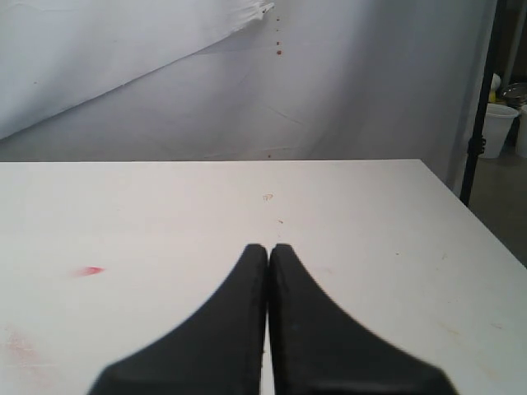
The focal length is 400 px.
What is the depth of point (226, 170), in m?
0.670
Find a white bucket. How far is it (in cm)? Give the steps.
Pixel: (500, 115)
Edges: (493, 157), (503, 105)
Apparent span = √((503 - 493)² + (157 - 105)²) = 53 px
Physical span ≈ 36.2 cm
Depth = focal length × physical span / apparent span = 400 × 36.2 / 53 = 273.2 cm
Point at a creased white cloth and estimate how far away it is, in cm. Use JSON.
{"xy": [68, 51], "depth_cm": 86.4}
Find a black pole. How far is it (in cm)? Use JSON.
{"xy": [476, 143], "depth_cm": 96.2}
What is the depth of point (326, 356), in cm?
6.1
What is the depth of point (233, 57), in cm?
90.7
